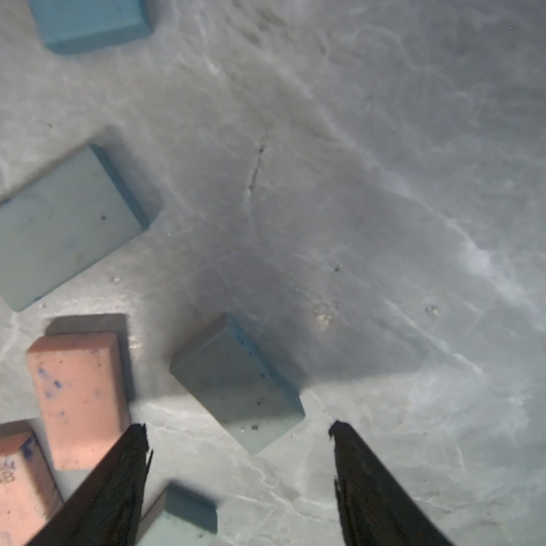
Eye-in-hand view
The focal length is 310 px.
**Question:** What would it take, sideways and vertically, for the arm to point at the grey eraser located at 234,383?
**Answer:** left 0.1 in; up 0.4 in

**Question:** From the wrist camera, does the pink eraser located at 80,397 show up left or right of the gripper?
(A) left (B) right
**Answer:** A

